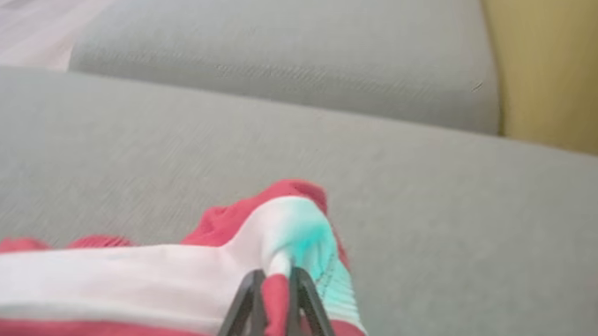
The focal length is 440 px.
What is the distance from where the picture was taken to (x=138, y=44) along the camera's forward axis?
0.565 m

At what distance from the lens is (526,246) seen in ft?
0.804

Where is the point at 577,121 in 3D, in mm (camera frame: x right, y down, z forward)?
(273, -44, 454)

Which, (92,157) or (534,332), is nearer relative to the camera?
(534,332)

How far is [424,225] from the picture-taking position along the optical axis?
9.95 inches

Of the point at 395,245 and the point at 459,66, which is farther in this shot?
the point at 459,66

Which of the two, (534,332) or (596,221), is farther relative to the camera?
(596,221)

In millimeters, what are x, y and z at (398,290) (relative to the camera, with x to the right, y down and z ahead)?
(49, 60, 210)

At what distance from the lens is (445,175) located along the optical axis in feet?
0.988

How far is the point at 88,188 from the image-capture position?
261 mm

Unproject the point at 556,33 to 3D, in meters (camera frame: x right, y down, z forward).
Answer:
(0.262, -0.134, 0.483)

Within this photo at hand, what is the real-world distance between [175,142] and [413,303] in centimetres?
19.7

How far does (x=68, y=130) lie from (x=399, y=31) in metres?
0.418

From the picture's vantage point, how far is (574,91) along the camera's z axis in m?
0.452

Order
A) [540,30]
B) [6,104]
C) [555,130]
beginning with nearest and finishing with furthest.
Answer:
[6,104] → [555,130] → [540,30]

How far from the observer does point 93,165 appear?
280mm

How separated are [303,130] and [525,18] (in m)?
0.400

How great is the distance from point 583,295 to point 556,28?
35.6cm

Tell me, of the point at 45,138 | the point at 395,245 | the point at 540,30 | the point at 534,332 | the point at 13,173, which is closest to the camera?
the point at 534,332

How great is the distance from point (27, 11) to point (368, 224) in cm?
186.3

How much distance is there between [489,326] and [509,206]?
0.101 m

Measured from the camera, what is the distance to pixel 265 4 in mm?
613

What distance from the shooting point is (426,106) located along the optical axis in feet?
1.694
